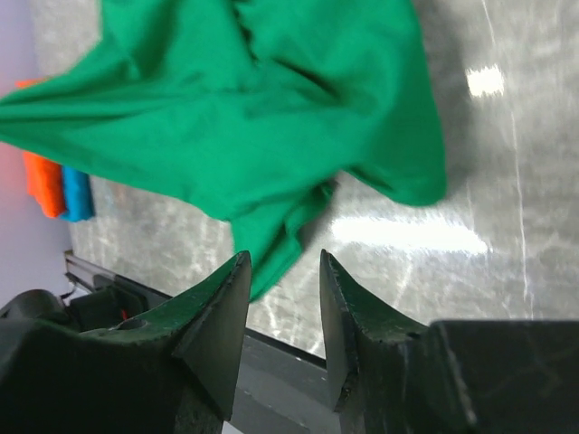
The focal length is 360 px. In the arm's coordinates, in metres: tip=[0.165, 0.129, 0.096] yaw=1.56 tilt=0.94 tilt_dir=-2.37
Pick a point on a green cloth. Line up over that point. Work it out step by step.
Green cloth: at (294, 71)
Spot straight below the gripper: (395, 217)
Offset right in the image ≈ -0.063 m
Offset up in the image ≈ 0.085 m
Image right, in the arm's axes = (cos(yaw), sin(yaw)) = (cos(1.56), sin(1.56)) = (0.011, 1.000)
Image up, in the arm's axes = (-sin(yaw), cos(yaw)) = (-1.000, 0.011)
Move = offset right × image right + offset up × image up = -0.063 × (0.011, 1.000) + 0.085 × (-1.000, 0.011) = (-0.086, -0.062) m
Goal = tip + move = (0.165, 0.129) + (-0.086, -0.062) = (0.079, 0.067) m
Distance to move = √((-0.086)² + (-0.062)²) = 0.106 m
Already lined up (within 0.02 m)? 0.106 ≥ 0.02, so no
